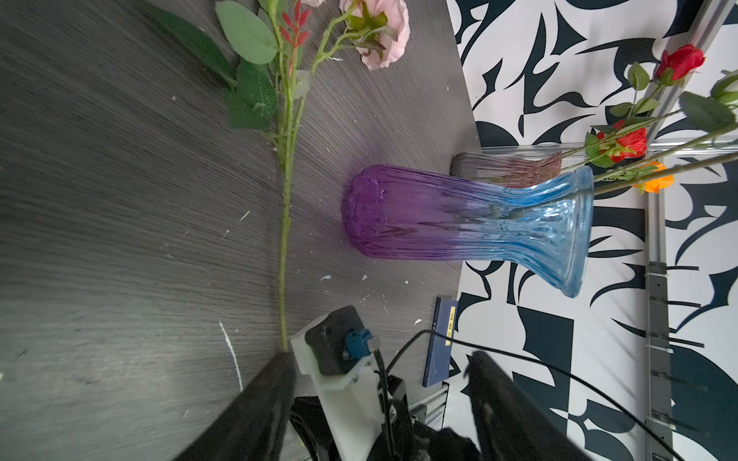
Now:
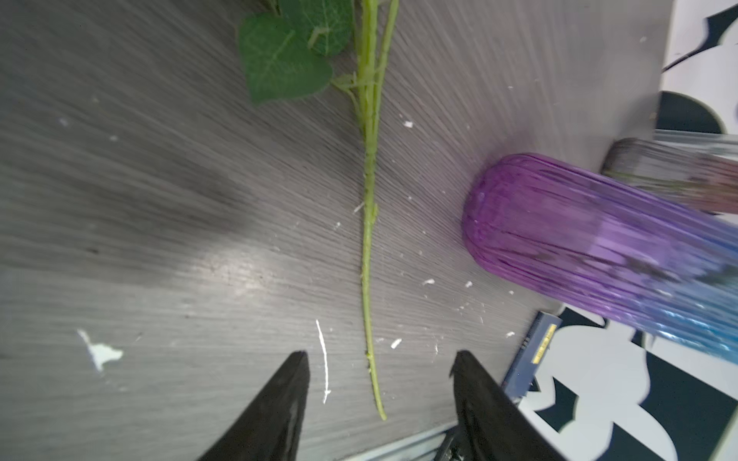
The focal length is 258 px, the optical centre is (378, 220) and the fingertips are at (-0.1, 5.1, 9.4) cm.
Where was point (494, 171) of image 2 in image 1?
[357, 180]
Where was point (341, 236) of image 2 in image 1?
[232, 242]
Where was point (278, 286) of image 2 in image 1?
[174, 291]
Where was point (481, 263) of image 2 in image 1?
[367, 253]
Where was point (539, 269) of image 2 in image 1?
[409, 243]
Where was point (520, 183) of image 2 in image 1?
[379, 185]
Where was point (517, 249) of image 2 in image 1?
[389, 233]
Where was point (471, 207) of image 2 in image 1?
[346, 209]
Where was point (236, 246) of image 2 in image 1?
[127, 256]
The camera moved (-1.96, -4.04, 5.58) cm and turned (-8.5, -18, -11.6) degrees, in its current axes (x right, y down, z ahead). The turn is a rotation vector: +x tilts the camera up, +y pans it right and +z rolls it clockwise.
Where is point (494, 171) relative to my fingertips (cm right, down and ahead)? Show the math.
Same point in image 1: (357, 180)
Lens distortion: small
Corrected for the turn = (357, 180) rotated by (8.5, 18, 11.6) degrees = (453, 143)
Disparity in x = 453 - 494 = -41 px
Pixels from centre = 453 - 378 = 75 px
Depth = (focal length * move right - pixels from centre * move ahead) / disparity = (258 * (-1.96) - 75 * 5.58) / (-41) = (-505.68 - 418.5) / (-41) = -924.18 / (-41) = 22.5 cm
Right of the camera ~ 10.1 cm
Down from the camera ~ -4.0 cm
Offset = (right, down, depth) - fingertips = (10.1, -4.0, 22.5) - (-0.1, 5.1, 9.4) = (10.2, -9.1, 13.1) cm
Would the fingertips close on that exact spot? no
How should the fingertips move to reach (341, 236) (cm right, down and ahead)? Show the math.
Same point in image 1: (232, 242)
Lens distortion: small
Corrected for the turn = (232, 242) rotated by (8.5, 18, 11.6) degrees = (327, 184)
Disparity in y = 184 - 236 = -52 px
Pixels from centre = 184 - 220 = -36 px
Depth = (focal length * move down - pixels from centre * move ahead) / disparity = (258 * (-4.04) - (-36) * 5.58) / (-52) = (-1042.32 - (-200.88)) / (-52) = -841.44 / (-52) = 16.2 cm
Right of the camera = (x - centre x) * depth / focal length = (341 - 378) * 16.2 / 258 = -2.3 cm
Down from the camera = (y - centre y) * depth / focal length = (236 - 220) * 16.2 / 258 = 1.0 cm
Offset = (right, down, depth) - fingertips = (-2.3, 1.0, 16.2) - (-0.1, 5.1, 9.4) = (-2.2, -4.1, 6.8) cm
Would the fingertips close on that exact spot? no
